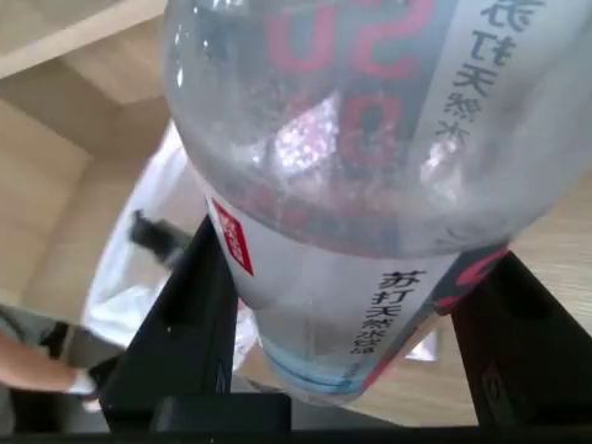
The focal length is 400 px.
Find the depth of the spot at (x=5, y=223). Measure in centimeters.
77.1 centimeters

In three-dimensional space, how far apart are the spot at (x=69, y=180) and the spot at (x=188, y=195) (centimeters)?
52.6 centimeters

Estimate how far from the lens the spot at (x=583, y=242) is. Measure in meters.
0.335 meters

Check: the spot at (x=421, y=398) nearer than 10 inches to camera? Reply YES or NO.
NO

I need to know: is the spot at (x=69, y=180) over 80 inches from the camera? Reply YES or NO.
NO

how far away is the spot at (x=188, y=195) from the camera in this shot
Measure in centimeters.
48.7 centimeters

